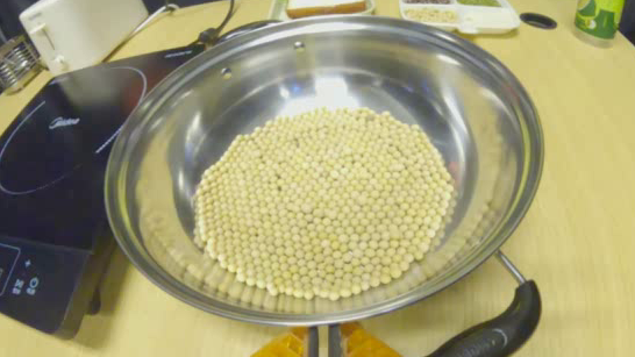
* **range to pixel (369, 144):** 26.4 cm
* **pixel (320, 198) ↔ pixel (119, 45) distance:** 56.0 cm
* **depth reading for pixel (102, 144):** 28.2 cm
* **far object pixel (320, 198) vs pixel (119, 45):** pixel (119, 45)
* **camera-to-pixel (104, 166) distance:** 26.2 cm
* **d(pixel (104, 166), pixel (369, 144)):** 20.6 cm
